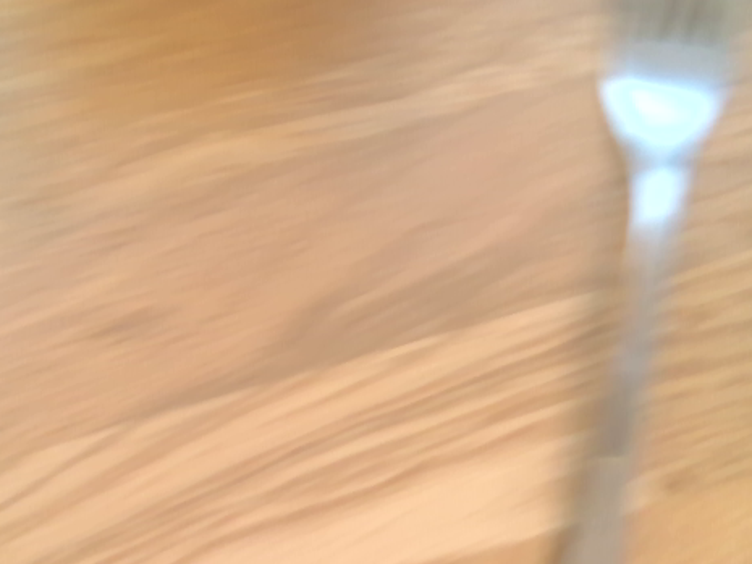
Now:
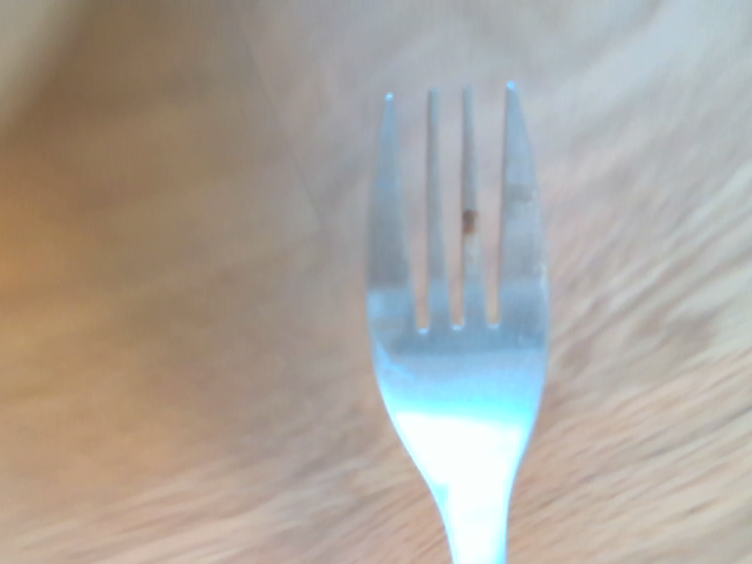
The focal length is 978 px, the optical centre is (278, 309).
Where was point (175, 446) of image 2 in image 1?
[345, 41]
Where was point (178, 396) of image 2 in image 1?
[352, 0]
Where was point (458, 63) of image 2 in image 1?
out of view
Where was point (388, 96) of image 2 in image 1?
out of view
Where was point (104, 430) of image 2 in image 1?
[288, 21]
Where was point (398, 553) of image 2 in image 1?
[513, 144]
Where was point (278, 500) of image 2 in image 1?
[423, 93]
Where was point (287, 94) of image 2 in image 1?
out of view
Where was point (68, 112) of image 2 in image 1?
out of view
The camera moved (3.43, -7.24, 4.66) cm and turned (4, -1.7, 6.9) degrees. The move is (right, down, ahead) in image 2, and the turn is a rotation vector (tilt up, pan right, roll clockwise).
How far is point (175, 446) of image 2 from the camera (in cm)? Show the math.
In image 1: (345, 41)
Lens distortion: small
With the camera's turn undone = (345, 41) rotated by (-4, 1.7, -6.9) degrees = (345, 105)
Disparity in y = 105 - 446 = -341 px
Pixels from centre = 105 - 309 = -204 px
Depth = (focal length * move down - pixels from centre * move ahead) / disparity = (978 * (-7.24) - (-204) * 4.66) / (-341) = (-7080.72 - (-950.64)) / (-341) = -6130.08 / (-341) = 18.0 cm
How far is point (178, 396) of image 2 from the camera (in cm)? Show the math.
In image 1: (352, 0)
Lens distortion: small
With the camera's turn undone = (352, 0) rotated by (-4, 1.7, -6.9) degrees = (346, 65)
Disparity in y = 65 - 396 = -331 px
Pixels from centre = 65 - 309 = -244 px
Depth = (focal length * move down - pixels from centre * move ahead) / disparity = (978 * (-7.24) - (-244) * 4.66) / (-331) = (-7080.72 - (-1137.04)) / (-331) = -5943.68 / (-331) = 18.0 cm
